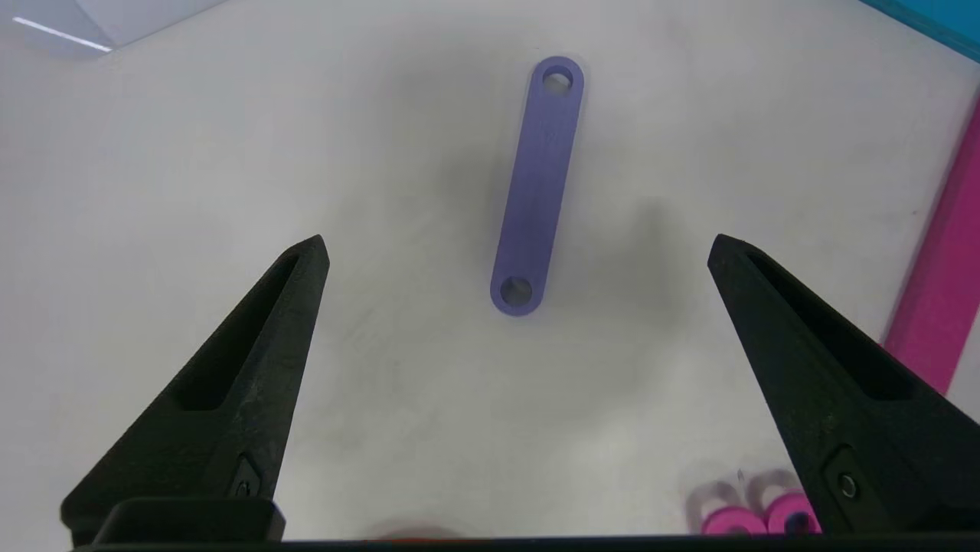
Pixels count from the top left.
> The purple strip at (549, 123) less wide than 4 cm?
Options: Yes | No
Yes
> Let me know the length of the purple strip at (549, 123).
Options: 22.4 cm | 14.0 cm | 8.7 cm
8.7 cm
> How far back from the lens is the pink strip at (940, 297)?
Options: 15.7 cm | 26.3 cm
15.7 cm
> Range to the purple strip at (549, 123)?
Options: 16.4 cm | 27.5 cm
16.4 cm
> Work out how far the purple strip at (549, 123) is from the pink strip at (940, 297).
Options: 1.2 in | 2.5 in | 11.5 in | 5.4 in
5.4 in
